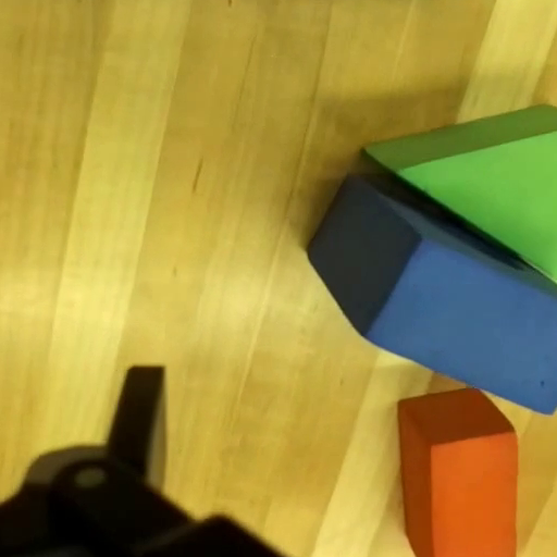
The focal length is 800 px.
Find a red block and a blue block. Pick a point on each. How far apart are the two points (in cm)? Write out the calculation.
Red block: at (473, 507), depth ≈ 31.9 cm
Blue block: at (484, 322), depth ≈ 24.3 cm
Difference in the image plane ≈ 7.8 cm
Depth difference = 31.9 - 24.3 = 7.6 cm
Distance = sqrt(difference in the image plane^2 + depth difference^2) = sqrt(7.8^2 + 7.6^2) = 10.9 cm
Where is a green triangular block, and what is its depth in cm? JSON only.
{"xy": [533, 192], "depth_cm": 27.0}
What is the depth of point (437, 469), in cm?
31.1
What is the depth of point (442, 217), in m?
0.28
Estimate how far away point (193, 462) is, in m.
0.34
